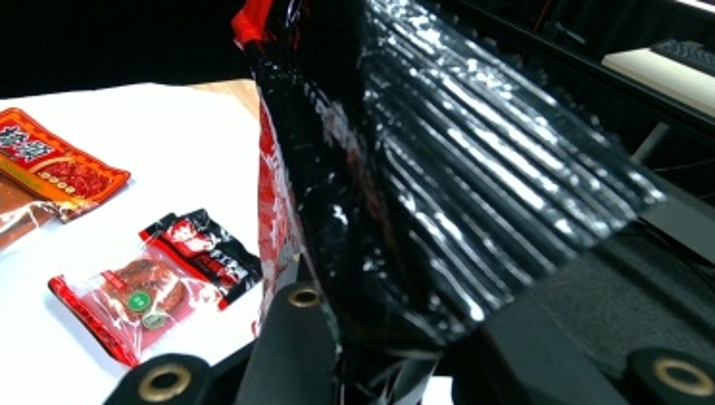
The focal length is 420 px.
Say how much deeper point x=210, y=298 sits than point x=43, y=371.
A) 0.14 meters
B) 0.07 meters
-> B)
How far off is point x=556, y=29 from whoever took this picture?
A) 2.03 meters
B) 1.32 meters
C) 3.13 meters
-> B)
What depth does the camera see point x=633, y=304 at?
A) 2.71 meters
B) 1.48 meters
-> B)
Between point x=396, y=156 and point x=641, y=2, which is further from where the shot was taken?
A) point x=641, y=2
B) point x=396, y=156
-> A)
